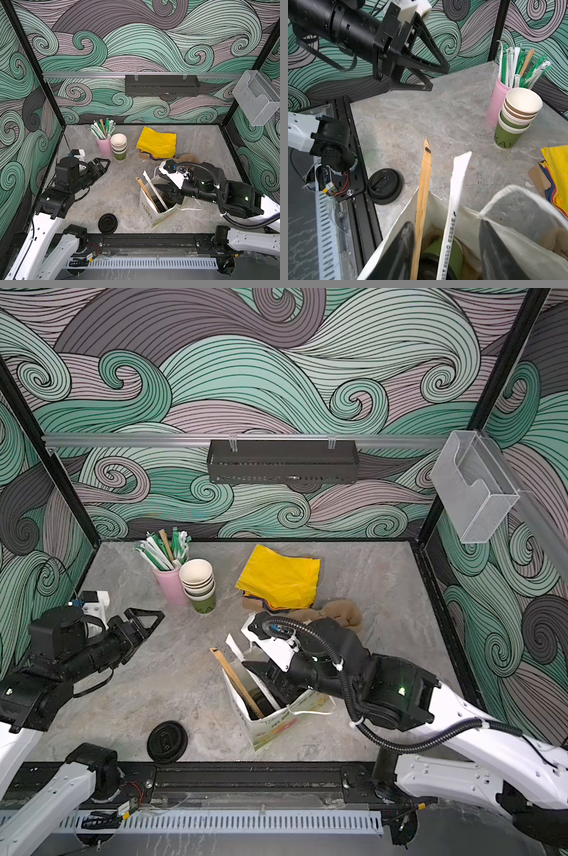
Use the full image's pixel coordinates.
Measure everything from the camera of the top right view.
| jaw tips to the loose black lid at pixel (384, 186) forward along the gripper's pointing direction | 256mm |
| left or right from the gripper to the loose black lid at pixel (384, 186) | left |
